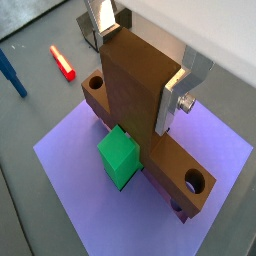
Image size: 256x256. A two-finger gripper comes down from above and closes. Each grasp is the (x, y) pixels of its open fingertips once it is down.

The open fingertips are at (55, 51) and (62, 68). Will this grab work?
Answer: No

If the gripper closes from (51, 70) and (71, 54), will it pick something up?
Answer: Yes

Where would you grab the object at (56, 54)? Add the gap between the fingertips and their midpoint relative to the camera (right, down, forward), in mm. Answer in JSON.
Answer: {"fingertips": [[54, 69], [71, 57]], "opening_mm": 46, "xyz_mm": [-154, -121, 385]}

